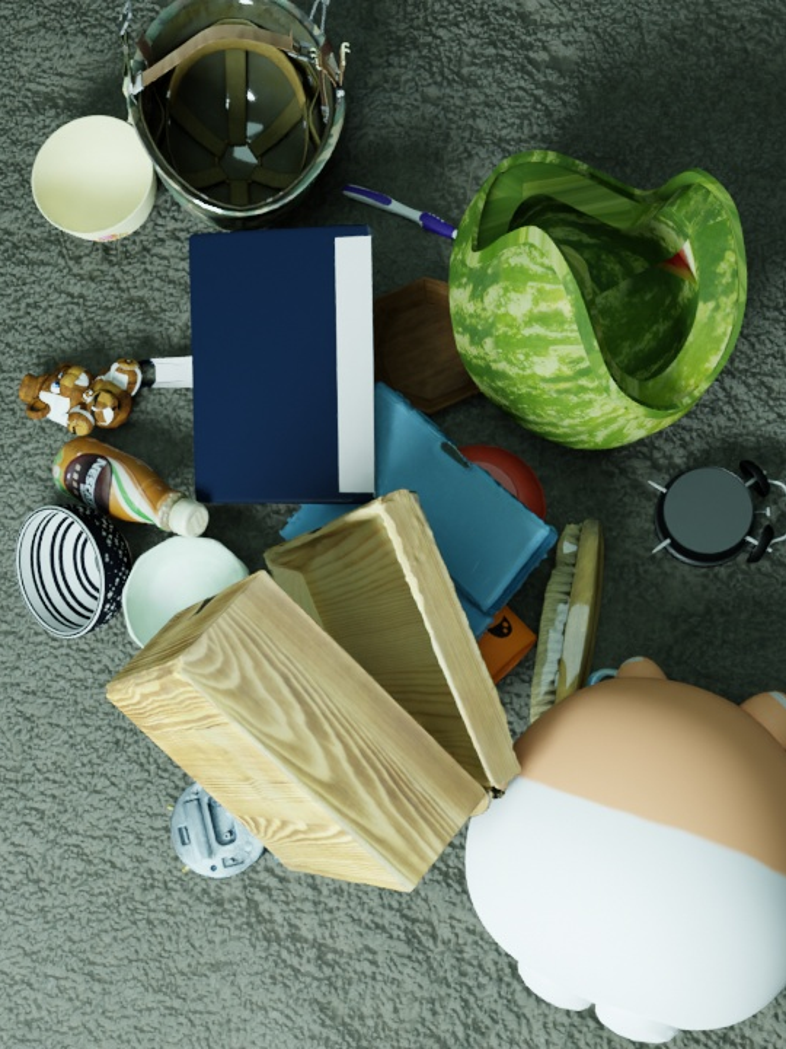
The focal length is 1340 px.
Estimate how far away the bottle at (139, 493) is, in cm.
121.2
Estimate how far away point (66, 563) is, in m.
1.188
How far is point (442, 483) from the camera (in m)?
1.125
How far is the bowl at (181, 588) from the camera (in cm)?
120.6
